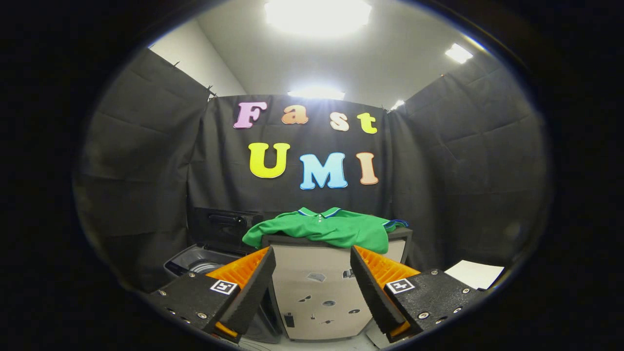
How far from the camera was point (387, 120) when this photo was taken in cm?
128.8

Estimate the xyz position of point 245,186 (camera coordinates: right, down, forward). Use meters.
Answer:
(-0.500, 0.036, 1.046)

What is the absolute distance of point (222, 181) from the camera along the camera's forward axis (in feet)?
3.258

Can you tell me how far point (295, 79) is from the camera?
217.4 cm

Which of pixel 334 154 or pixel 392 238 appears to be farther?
pixel 334 154

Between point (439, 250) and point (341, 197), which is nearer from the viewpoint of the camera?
point (439, 250)

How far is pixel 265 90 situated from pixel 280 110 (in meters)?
1.921

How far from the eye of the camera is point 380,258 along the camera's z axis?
11.5cm

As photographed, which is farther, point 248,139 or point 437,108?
point 248,139

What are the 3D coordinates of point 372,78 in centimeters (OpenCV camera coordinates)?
(91.3, -195.4, 196.8)

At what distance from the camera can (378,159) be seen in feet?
3.913

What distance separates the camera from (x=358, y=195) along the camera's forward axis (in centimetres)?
112.5

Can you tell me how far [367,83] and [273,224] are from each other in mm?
2863

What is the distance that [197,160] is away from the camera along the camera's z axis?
91.3cm

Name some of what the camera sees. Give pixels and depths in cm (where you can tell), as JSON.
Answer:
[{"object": "washing machine", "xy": [194, 263], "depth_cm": 44.1}, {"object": "green polo shirt", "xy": [331, 228], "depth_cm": 35.9}, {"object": "beige cabinet", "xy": [317, 287], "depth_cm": 31.4}, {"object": "white sheet", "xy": [475, 273]}]

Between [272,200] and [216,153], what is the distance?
0.581 m

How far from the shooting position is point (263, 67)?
5.988 ft

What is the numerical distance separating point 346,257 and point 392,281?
10.75 inches
